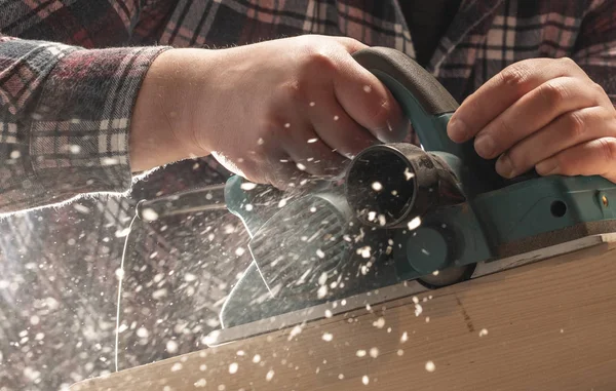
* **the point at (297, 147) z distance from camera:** 0.621 m
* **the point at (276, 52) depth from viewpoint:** 0.623 m
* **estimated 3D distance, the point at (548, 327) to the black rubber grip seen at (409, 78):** 0.160 m
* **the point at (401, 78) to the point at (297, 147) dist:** 0.072 m
